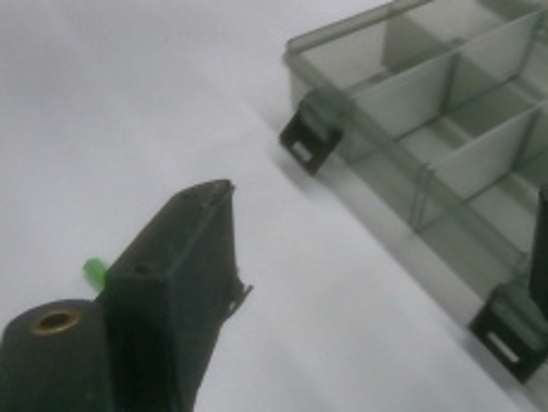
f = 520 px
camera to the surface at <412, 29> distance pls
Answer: 249 millimetres
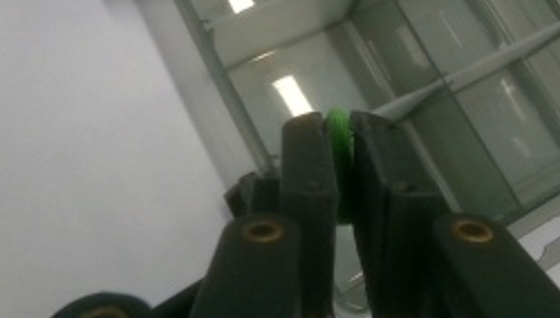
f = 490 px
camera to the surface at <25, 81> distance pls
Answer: 183 millimetres
